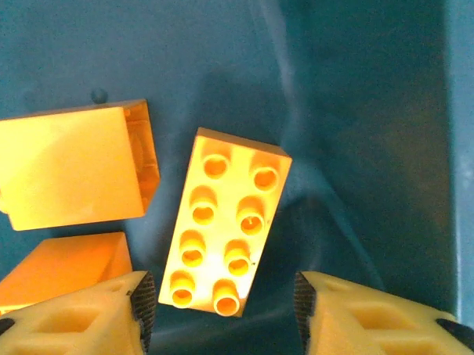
Input: The teal tub @ x=349, y=97 should sit in the middle of the final image. Adding canvas is not allowed, only trimming: which side, left or right?
Output: left
Input: Turning the photo upside down by spinning it 180 degrees, on which side would the teal tub @ x=349, y=97 appear, left or right?
Output: left
